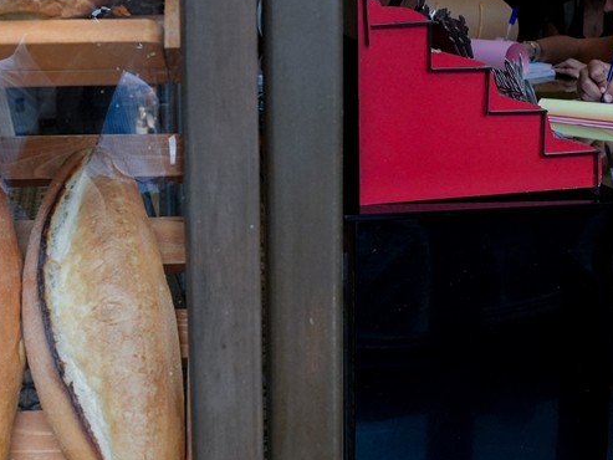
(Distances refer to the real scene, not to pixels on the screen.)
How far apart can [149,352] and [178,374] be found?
4 cm

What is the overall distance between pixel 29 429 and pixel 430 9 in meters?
1.05

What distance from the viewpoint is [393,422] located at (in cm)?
143

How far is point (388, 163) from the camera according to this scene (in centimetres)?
134

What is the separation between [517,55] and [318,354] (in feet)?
3.54

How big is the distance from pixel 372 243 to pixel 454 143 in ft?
0.57

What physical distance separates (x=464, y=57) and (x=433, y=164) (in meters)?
0.15

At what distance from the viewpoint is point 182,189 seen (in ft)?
2.75

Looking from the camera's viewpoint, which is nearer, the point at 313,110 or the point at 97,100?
the point at 313,110

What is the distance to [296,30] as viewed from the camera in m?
0.78

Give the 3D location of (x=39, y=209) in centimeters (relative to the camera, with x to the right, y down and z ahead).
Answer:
(-28, -2, 103)

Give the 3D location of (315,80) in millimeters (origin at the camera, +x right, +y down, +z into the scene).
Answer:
(7, -120, 788)

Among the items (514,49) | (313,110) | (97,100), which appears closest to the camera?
(313,110)

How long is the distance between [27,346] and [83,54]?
31 cm

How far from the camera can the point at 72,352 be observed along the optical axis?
0.98m

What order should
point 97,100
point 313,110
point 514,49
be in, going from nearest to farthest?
point 313,110 → point 97,100 → point 514,49

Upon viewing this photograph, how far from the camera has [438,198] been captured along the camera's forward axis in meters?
1.37

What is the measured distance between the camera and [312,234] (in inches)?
31.9

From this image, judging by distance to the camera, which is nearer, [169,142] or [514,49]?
[169,142]

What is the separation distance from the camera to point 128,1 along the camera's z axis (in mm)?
857

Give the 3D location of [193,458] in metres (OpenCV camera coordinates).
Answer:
(-0.10, 0.19, 0.87)

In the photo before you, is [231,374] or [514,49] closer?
[231,374]

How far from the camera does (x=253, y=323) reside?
0.83m
